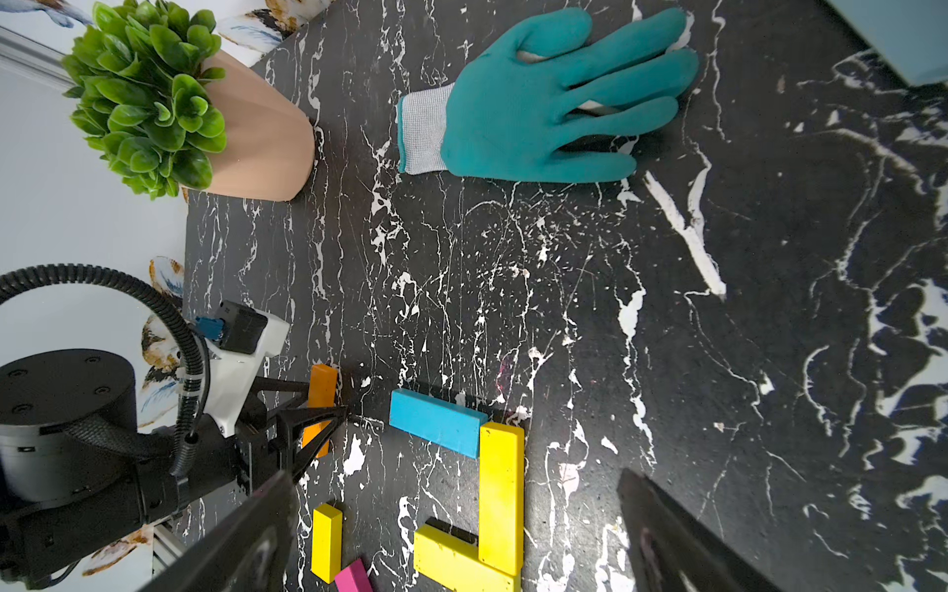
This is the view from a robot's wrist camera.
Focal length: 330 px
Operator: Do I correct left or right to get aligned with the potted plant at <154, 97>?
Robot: left
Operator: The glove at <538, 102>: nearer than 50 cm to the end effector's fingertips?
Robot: yep
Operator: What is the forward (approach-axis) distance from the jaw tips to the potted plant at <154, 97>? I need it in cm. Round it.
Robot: 23
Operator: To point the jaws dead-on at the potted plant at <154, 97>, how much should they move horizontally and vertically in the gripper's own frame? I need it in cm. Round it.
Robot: 24 left, 10 up
